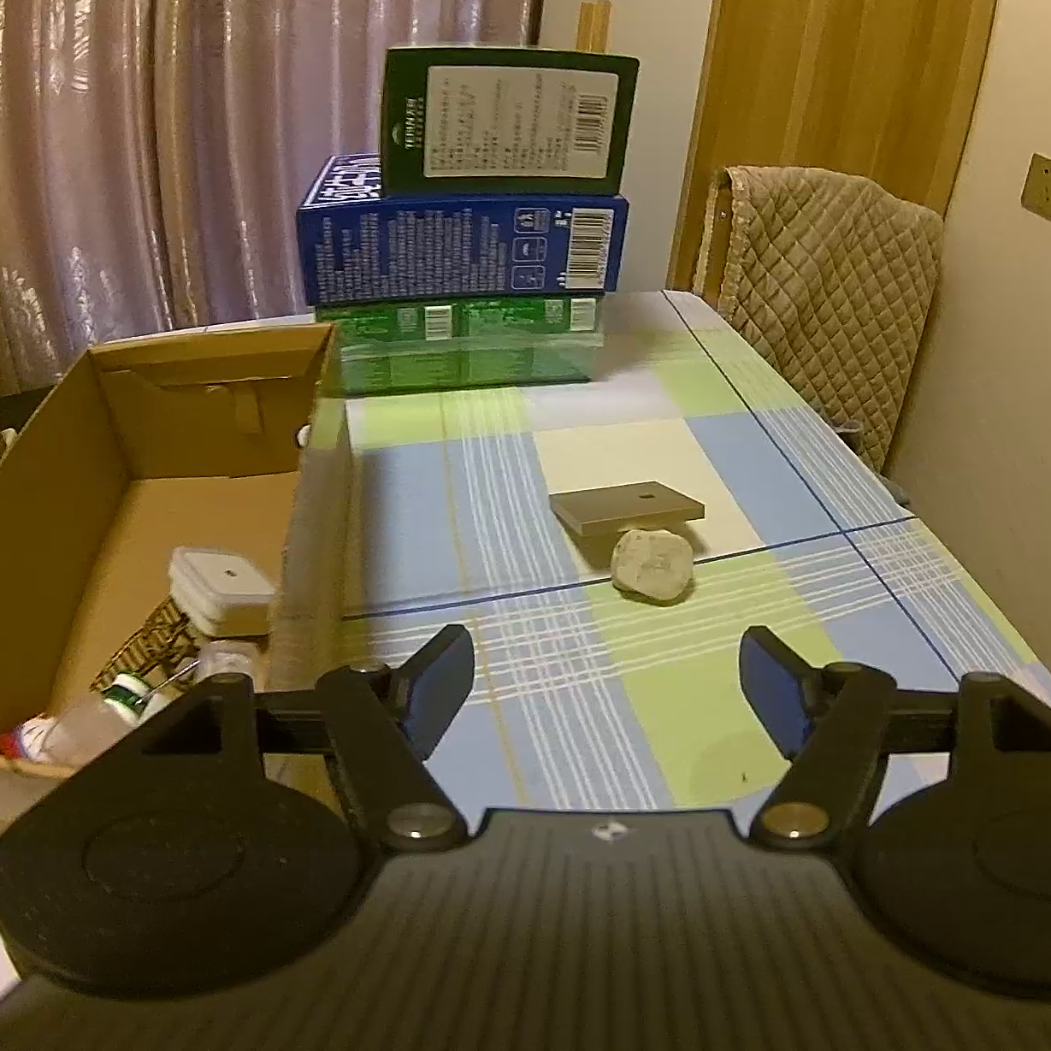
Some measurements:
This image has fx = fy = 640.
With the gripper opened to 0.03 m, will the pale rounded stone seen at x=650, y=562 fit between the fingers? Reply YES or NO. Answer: NO.
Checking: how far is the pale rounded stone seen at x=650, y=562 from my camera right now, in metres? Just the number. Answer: 0.407
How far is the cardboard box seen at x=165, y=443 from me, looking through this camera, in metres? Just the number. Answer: 0.416
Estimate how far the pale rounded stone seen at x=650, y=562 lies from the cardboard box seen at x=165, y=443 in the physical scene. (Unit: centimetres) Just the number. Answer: 38.6
